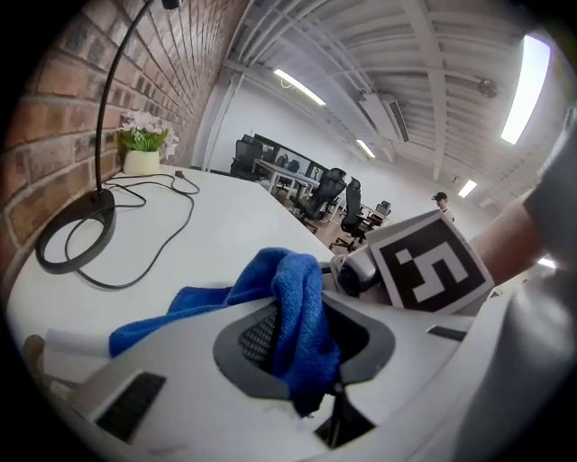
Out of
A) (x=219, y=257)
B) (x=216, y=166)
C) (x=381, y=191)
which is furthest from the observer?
(x=381, y=191)

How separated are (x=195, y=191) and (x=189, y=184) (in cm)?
6.3

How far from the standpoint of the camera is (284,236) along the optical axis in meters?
0.331

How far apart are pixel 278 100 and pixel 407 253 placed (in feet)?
13.905

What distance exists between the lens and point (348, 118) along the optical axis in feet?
9.502

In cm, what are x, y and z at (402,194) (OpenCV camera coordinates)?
(333.8, -99.1, 374.8)

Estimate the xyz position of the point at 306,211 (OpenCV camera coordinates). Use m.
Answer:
(0.094, -0.192, 1.935)

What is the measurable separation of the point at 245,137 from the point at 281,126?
4.697ft

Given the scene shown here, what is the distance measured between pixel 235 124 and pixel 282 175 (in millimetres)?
2035

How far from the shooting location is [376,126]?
101.23 inches

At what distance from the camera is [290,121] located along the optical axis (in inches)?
126.95

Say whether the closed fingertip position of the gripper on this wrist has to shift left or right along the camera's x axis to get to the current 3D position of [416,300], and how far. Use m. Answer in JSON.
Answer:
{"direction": "right", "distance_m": 0.057}

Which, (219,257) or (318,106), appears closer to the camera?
(219,257)

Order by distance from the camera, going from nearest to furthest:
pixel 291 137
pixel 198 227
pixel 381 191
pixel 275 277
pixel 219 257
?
pixel 275 277 → pixel 219 257 → pixel 198 227 → pixel 291 137 → pixel 381 191

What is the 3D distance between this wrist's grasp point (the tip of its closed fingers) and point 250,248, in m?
0.164

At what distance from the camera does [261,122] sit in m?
2.893

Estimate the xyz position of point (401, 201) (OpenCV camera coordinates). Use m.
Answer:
(3.295, -0.753, 3.768)

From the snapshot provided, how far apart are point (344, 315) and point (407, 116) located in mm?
3532

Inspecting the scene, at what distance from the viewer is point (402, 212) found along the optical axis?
12.274ft

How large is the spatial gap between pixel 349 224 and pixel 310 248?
1.734 metres

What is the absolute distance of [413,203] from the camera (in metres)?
3.514

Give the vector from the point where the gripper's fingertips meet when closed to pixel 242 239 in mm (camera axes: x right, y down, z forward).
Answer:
(-119, -25, 143)

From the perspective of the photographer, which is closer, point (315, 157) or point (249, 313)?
point (249, 313)

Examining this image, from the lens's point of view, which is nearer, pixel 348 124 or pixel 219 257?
pixel 219 257

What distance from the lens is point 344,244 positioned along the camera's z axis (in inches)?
86.30

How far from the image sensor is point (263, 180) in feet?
10.120

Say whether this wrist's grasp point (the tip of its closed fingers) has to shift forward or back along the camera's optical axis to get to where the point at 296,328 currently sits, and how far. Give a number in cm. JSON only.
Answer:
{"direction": "back", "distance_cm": 3.8}
